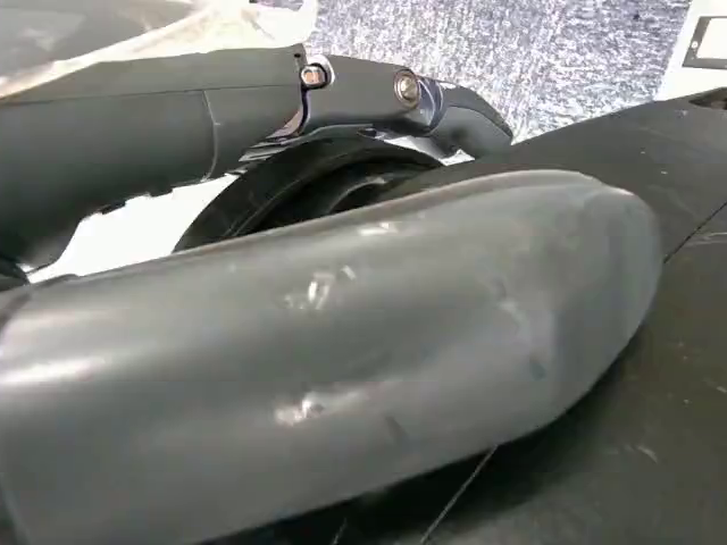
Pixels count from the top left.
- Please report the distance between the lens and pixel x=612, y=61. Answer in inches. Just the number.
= 27.9
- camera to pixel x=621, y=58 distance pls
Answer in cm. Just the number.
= 70.0
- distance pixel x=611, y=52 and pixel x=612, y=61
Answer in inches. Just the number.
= 0.6
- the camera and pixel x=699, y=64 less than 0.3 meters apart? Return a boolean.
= false
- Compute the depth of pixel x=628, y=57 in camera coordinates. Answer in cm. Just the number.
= 69.3
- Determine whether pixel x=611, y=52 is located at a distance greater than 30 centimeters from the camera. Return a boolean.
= true
